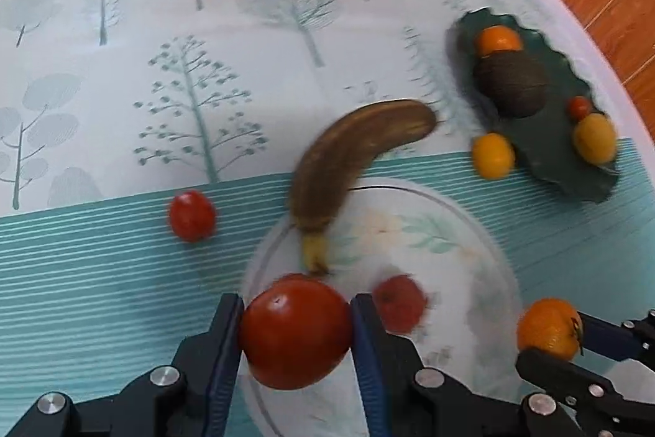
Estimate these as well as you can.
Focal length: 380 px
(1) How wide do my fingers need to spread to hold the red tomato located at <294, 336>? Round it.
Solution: The real width of the red tomato located at <294, 336> is roughly 3 cm.
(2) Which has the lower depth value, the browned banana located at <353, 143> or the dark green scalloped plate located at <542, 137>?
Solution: When the browned banana located at <353, 143> and the dark green scalloped plate located at <542, 137> are compared by distance to the camera, the closer is the browned banana.
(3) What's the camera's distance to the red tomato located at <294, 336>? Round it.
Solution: The range from the camera to the red tomato located at <294, 336> is 10 cm.
